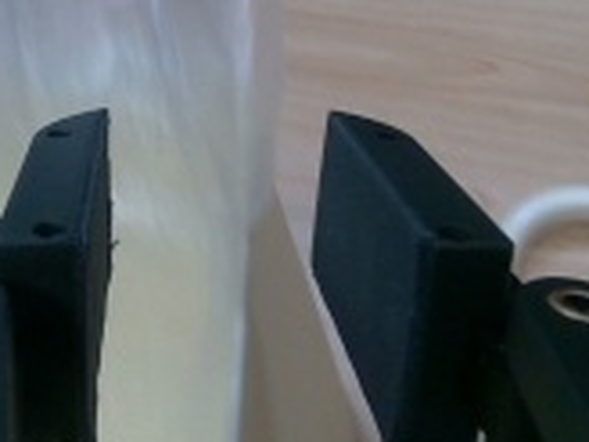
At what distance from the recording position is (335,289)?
4.18 inches

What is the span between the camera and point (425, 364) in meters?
0.084

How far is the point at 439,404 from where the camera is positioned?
86mm

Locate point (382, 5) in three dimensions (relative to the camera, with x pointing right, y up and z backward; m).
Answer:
(0.040, 0.100, -0.366)

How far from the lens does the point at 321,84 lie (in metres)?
0.348

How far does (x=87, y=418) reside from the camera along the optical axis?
0.081 metres

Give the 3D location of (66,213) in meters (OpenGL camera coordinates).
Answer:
(-0.023, 0.001, -0.078)

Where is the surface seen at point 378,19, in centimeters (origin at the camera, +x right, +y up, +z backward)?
(3.7, 9.2, -36.2)

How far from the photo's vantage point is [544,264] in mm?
279

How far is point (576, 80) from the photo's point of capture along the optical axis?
31.7 cm

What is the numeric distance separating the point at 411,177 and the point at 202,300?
21.0 centimetres

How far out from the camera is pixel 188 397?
0.272m

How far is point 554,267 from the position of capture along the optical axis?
0.911ft

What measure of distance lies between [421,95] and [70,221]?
10.64 inches

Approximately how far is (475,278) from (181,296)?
8.85 inches
